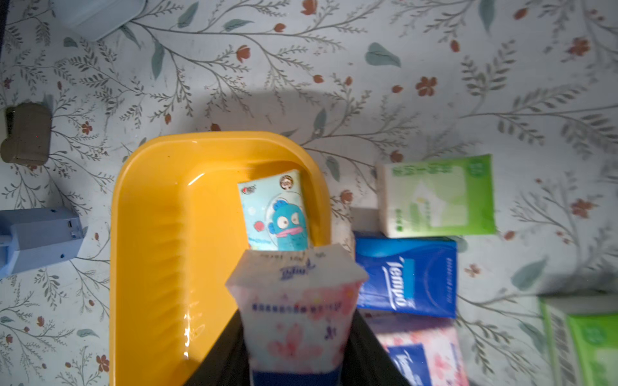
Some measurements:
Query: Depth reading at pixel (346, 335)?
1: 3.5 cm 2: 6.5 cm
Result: 2
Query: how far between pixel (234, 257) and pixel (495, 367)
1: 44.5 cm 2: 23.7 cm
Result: 2
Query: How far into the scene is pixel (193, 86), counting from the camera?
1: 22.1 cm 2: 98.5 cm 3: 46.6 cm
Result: 1
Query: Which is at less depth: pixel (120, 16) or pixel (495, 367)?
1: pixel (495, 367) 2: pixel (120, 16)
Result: 1
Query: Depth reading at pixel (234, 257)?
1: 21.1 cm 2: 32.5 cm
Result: 1
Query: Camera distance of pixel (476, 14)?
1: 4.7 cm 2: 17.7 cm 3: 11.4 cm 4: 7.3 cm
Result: 2
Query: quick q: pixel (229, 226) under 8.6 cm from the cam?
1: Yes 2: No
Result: 2
